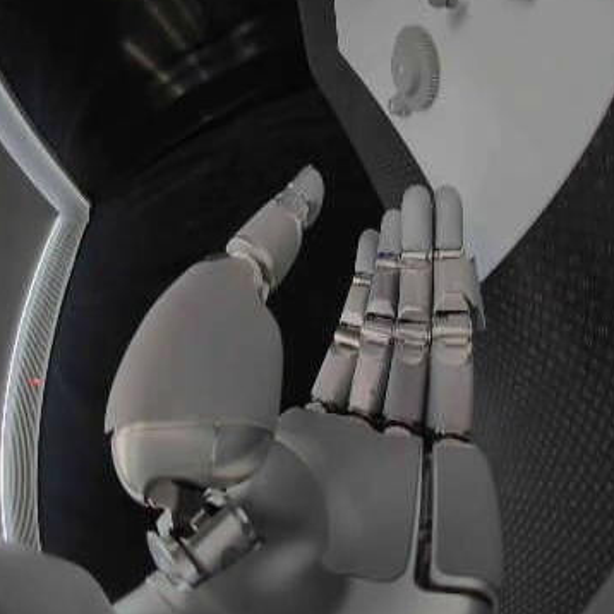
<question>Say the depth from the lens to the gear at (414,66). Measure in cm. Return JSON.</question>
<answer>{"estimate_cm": 13.6}</answer>
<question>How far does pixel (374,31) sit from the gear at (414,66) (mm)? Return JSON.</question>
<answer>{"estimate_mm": 108}</answer>
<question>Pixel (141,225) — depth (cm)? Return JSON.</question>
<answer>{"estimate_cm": 129.1}</answer>
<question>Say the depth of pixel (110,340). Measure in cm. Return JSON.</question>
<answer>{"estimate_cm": 97.9}</answer>
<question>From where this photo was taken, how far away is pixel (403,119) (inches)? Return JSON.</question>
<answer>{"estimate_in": 8.3}</answer>
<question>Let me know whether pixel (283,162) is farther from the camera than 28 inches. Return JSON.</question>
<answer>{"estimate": true}</answer>
